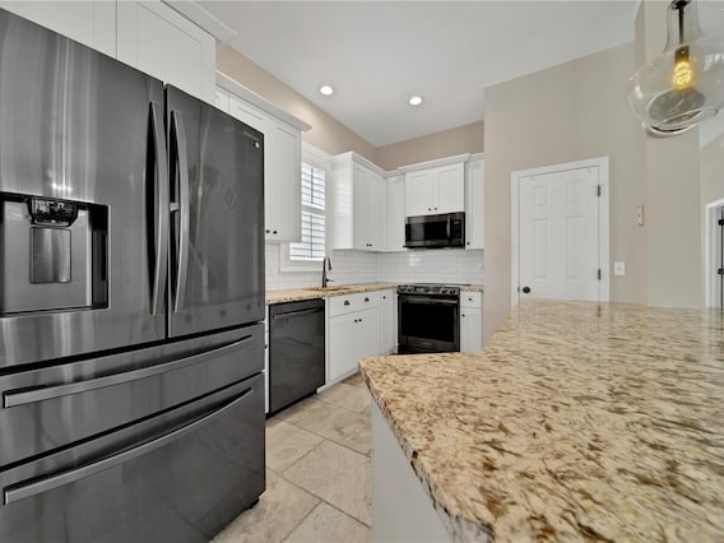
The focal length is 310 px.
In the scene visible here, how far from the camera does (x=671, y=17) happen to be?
4.10ft

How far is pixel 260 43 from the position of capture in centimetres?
261

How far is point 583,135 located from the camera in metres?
2.88

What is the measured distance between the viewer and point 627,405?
18.0 inches

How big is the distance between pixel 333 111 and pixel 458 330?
2982 mm

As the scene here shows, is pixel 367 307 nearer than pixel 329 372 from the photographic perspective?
No

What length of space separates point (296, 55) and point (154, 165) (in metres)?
2.35

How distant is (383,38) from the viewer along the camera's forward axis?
101 inches

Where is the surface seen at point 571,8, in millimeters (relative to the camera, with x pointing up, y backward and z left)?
(1978, -2352, -1569)

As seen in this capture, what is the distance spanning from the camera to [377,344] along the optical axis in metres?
3.56

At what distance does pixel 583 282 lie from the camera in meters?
2.85

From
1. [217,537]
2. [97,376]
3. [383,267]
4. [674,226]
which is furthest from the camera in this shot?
[383,267]

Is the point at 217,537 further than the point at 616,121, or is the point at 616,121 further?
the point at 616,121

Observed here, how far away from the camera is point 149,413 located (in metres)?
1.01

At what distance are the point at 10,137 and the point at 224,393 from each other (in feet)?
3.41

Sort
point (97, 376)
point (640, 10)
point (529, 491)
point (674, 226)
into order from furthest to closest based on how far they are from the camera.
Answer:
point (640, 10) > point (674, 226) > point (97, 376) > point (529, 491)

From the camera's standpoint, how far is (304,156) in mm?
3298

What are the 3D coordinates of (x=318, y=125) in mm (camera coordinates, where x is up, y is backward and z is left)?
(1725, -3617, 526)

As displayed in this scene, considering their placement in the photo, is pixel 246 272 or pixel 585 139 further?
pixel 585 139

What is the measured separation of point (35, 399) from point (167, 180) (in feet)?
2.38

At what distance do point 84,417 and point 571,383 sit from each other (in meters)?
1.23

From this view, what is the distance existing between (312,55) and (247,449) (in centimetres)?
308

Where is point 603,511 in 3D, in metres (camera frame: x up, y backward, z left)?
(-0.19, -0.25, -0.20)
